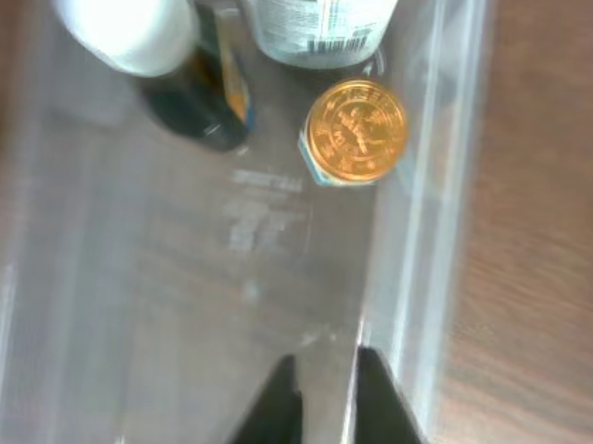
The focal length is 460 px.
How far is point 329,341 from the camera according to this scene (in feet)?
0.766

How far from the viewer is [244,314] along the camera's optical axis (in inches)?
9.23

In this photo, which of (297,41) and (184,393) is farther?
(184,393)

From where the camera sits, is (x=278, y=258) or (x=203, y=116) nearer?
(x=203, y=116)

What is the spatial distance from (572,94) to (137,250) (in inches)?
9.35

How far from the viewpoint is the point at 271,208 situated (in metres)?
0.234

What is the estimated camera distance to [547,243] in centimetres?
23.1

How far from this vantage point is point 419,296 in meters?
0.232

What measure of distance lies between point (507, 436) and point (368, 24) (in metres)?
0.210

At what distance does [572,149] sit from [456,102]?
2.55 inches

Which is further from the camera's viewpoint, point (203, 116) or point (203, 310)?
point (203, 310)

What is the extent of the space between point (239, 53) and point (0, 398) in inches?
8.44

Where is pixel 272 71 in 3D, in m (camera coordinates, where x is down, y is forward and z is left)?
(-0.077, 0.234, 0.012)

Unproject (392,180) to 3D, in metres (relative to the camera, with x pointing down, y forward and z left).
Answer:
(-0.021, 0.231, -0.049)

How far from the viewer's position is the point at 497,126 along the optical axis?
0.232 m

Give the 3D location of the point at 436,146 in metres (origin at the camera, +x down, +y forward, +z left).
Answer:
(-0.039, 0.231, -0.071)

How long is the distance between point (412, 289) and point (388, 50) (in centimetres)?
12.3

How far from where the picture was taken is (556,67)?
0.757 feet

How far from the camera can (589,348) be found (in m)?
0.230

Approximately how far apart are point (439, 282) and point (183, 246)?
13.1 centimetres

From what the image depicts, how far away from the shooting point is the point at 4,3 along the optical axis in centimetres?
23.8
